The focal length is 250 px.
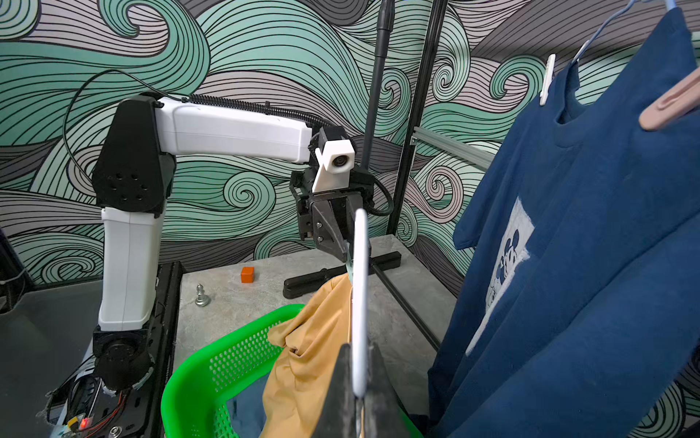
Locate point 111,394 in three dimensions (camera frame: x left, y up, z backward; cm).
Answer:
(41.1, -27.6, -41.1)

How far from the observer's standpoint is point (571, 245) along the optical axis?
0.17 meters

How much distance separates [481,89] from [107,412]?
966 millimetres

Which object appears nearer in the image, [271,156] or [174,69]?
[271,156]

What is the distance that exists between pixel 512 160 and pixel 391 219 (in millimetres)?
627

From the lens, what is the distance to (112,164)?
274mm

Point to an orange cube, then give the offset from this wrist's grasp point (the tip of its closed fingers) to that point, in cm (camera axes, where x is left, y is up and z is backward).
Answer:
(246, 273), offset (30.1, -9.6, -57.6)

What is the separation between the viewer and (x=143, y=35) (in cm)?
47.2

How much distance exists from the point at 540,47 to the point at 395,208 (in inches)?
23.19

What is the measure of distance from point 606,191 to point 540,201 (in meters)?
0.14

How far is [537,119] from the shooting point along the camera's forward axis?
0.35 m

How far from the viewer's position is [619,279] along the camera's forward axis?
0.11 metres

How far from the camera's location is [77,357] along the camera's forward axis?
46.4 centimetres

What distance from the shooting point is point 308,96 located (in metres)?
0.66

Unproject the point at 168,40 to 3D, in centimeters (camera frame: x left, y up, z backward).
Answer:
(37.7, 32.7, -49.0)

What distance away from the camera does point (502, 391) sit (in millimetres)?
150

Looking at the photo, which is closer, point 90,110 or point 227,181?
point 90,110

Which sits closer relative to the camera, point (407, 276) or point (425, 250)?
point (407, 276)
